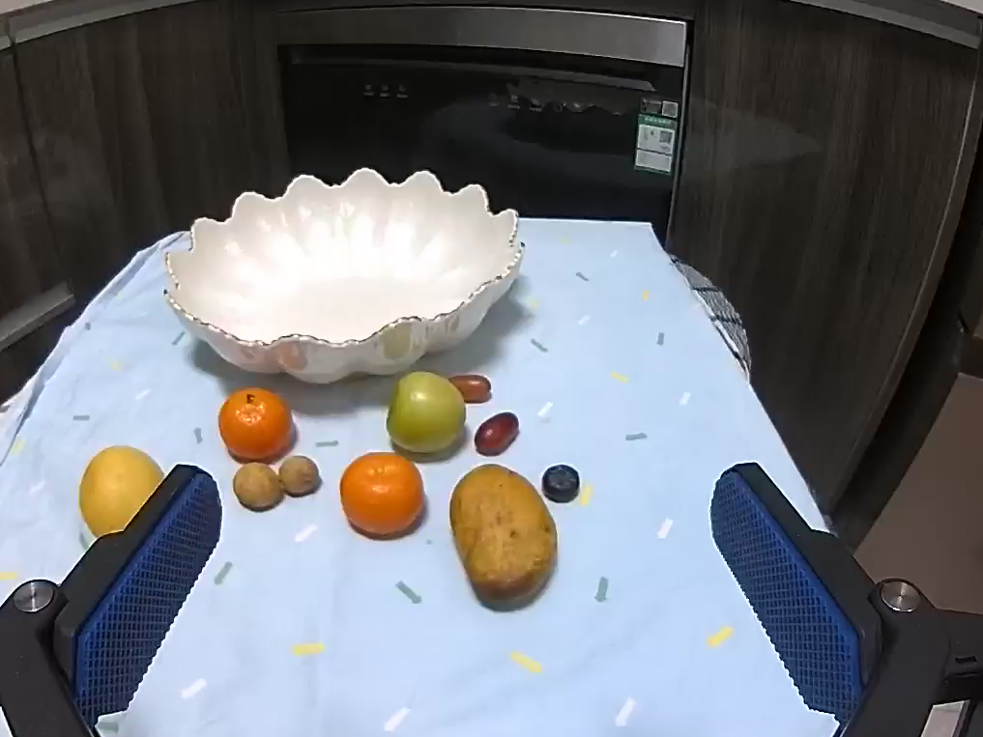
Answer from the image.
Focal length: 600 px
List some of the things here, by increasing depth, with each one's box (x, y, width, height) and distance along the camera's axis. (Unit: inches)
1. yellow lemon: [78, 445, 84, 92]; 10.2 in
2. brown potato: [449, 465, 108, 143]; 10.3 in
3. small brown longan: [233, 463, 50, 48]; 11.9 in
4. blueberry: [541, 464, 39, 39]; 12.3 in
5. small brown longan: [278, 455, 43, 41]; 12.5 in
6. green apple: [387, 372, 79, 82]; 13.2 in
7. white scalloped bowl: [165, 169, 357, 214]; 20.7 in

